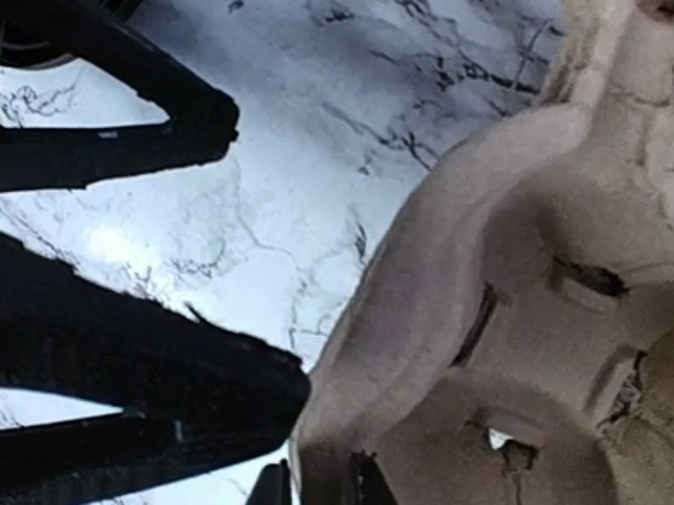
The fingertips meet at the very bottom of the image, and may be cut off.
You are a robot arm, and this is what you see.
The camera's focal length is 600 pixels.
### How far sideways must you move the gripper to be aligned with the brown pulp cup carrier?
6.5 cm right

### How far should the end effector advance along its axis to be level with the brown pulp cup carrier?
approximately 3.6 cm

